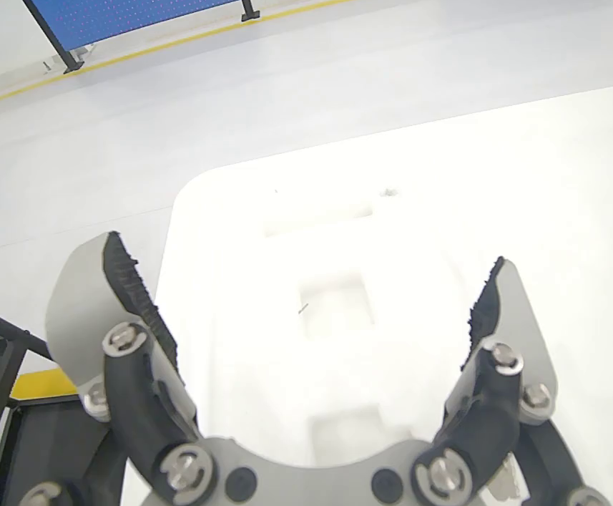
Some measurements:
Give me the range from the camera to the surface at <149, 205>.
1.396 metres

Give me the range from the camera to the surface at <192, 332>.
0.232 metres

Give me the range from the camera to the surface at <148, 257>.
1.233 metres

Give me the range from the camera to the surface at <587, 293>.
0.240 metres

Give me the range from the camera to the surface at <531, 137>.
0.345 metres

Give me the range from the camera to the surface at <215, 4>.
2.336 metres

